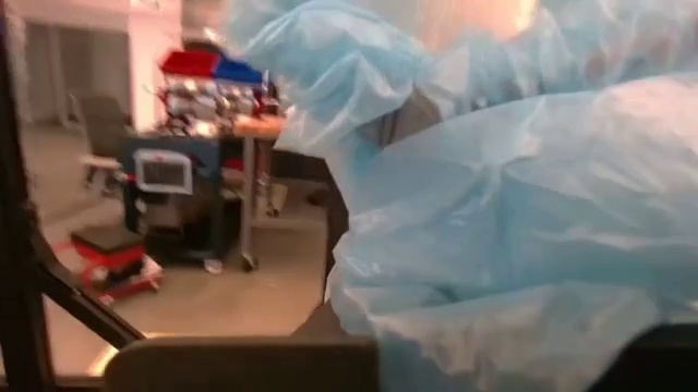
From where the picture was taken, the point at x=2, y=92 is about 338mm away.
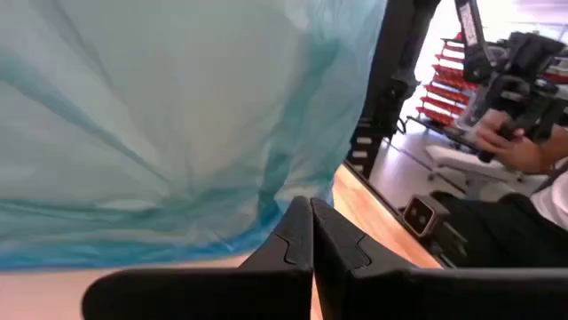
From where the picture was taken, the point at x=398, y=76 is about 774mm away.
